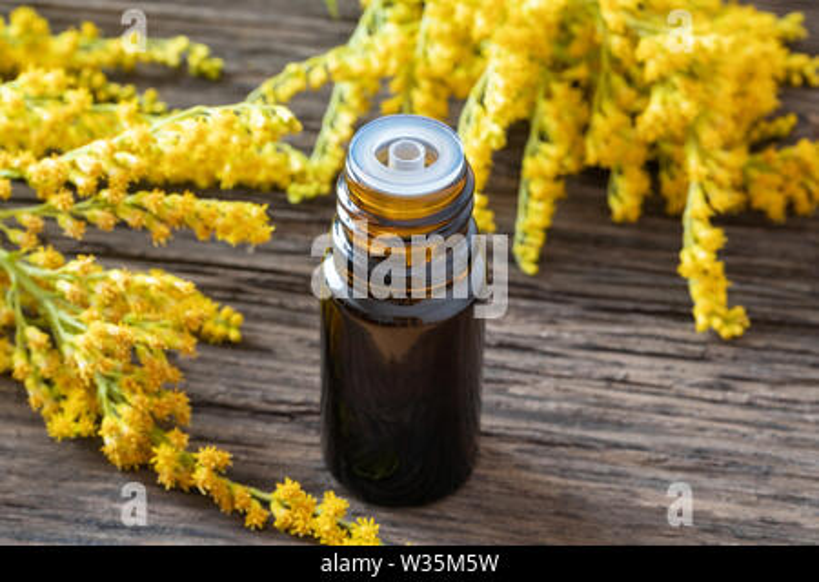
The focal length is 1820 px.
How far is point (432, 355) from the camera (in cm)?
26.5
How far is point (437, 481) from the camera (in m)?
0.282
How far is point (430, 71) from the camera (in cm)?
30.2
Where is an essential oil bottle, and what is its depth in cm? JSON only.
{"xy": [401, 315], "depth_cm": 25.9}
